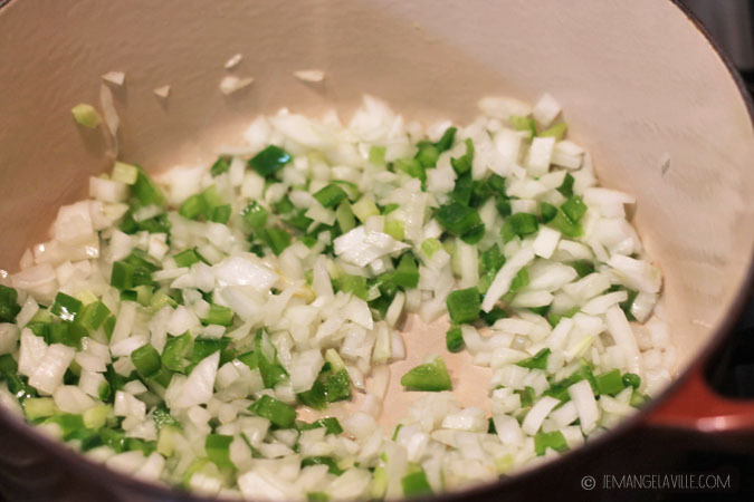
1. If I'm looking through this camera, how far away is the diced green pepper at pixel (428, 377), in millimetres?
389 millimetres.
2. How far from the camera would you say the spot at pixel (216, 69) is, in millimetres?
434 millimetres.
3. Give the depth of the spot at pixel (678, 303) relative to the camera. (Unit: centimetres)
39.9 centimetres.
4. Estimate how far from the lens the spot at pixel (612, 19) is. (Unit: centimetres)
39.5 centimetres.
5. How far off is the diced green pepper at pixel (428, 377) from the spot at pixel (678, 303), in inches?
3.3 inches.
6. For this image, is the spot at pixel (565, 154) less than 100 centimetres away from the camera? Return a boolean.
True
